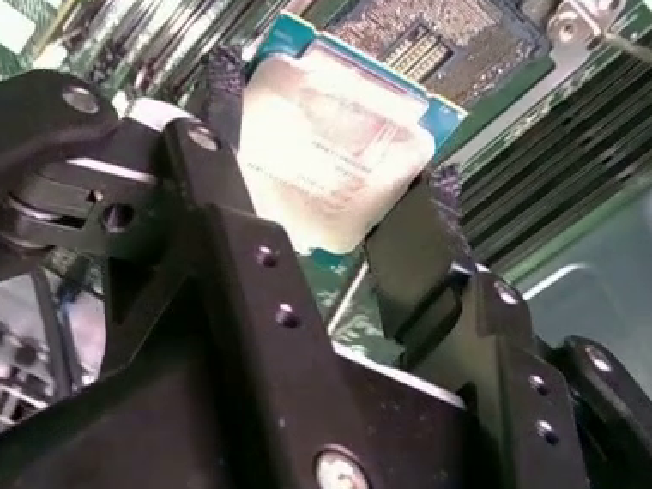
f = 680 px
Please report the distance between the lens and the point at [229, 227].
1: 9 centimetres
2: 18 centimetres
1
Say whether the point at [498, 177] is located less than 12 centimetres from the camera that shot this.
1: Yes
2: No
2
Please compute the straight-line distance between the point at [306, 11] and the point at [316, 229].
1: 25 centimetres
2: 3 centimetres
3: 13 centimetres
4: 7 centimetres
4
